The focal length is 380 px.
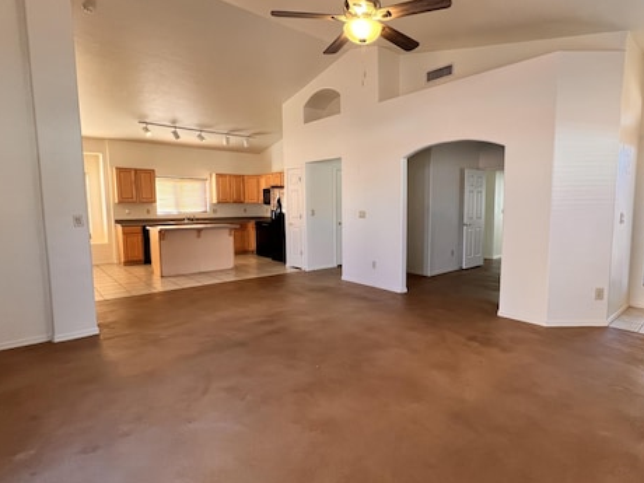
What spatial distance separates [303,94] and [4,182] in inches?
188

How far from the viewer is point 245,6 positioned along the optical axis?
446 cm

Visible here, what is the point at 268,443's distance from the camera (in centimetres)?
219

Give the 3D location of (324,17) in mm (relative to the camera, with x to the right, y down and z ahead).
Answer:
(38, -1664, 2823)

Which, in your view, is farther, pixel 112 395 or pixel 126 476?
pixel 112 395

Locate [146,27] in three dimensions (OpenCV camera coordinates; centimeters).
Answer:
(-205, -256, 485)

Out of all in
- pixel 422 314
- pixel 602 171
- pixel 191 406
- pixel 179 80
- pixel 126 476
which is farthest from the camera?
pixel 179 80

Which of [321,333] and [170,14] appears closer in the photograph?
[321,333]

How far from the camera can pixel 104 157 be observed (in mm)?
8929

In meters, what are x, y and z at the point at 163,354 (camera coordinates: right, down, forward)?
(-1.37, 1.01, 3.58)

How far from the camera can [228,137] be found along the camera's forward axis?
9.38m

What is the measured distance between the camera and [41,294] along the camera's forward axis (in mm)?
3986

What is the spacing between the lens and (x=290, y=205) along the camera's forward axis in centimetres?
778

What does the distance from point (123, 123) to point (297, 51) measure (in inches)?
162

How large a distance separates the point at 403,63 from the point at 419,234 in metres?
2.83

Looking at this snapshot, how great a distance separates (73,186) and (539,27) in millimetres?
5043

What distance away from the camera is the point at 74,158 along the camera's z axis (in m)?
3.94

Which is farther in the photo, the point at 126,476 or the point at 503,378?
the point at 503,378

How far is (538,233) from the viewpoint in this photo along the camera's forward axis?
150 inches

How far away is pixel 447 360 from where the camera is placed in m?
3.11

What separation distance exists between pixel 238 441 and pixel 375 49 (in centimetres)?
530

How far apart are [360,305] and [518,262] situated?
202cm

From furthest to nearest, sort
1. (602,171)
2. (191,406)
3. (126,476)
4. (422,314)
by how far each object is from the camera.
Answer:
(422,314)
(602,171)
(191,406)
(126,476)
